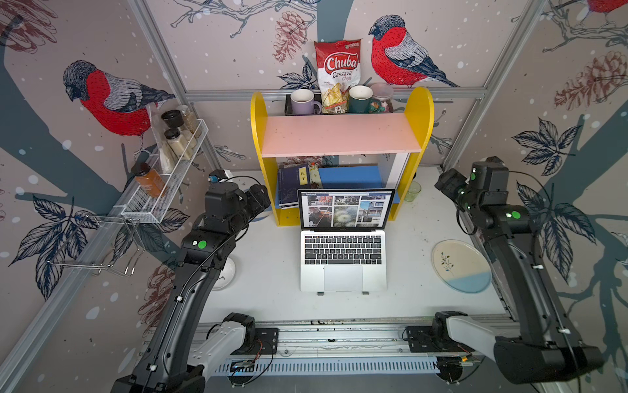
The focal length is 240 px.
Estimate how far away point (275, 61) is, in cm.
88.4
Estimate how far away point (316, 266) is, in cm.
85.1
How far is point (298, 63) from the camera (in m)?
0.90
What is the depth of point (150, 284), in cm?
78.6
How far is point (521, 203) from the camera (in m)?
0.81
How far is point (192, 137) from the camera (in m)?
0.84
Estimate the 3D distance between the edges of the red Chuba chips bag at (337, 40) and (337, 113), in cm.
23.6
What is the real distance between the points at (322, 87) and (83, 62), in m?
0.64
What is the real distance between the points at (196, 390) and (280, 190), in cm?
62.8
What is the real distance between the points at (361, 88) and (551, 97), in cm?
55.9
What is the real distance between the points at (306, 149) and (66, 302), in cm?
64.4
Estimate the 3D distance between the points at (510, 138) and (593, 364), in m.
0.72
